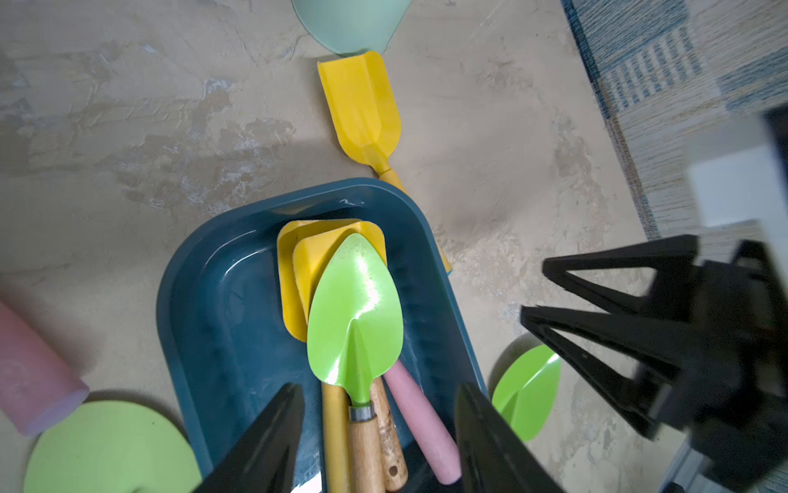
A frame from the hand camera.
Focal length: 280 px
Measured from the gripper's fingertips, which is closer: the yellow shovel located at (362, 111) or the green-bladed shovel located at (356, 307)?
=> the green-bladed shovel
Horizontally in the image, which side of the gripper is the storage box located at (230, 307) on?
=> left
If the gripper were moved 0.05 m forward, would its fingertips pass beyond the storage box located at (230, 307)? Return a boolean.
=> false
